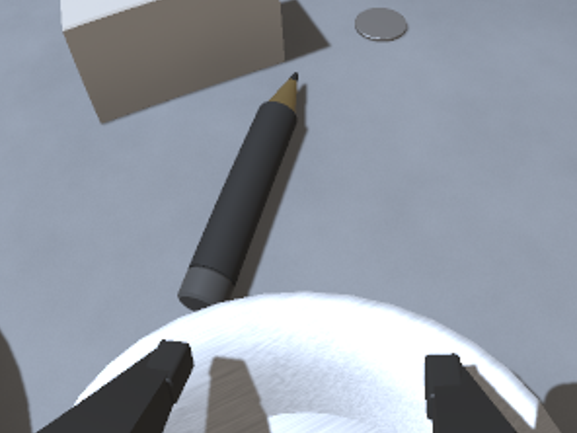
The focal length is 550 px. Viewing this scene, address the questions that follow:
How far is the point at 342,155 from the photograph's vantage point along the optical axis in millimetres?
203

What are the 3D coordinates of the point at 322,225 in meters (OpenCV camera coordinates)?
(0.012, 0.003, 0.187)

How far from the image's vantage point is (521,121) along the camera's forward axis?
20.5 centimetres

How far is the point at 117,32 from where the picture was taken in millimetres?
189

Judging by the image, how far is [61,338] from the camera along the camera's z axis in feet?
0.559

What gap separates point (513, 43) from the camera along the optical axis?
9.10 inches

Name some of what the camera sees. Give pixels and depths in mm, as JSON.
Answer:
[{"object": "block", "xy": [172, 18], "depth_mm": 193}, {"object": "coin", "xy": [381, 24], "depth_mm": 241}, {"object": "marker", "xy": [240, 203], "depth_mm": 176}]

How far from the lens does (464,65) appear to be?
22.5cm

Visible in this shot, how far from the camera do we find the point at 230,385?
0.490 feet

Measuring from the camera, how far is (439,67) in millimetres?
225

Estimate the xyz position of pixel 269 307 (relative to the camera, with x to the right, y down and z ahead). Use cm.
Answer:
(-0.5, 2.5, 15.2)
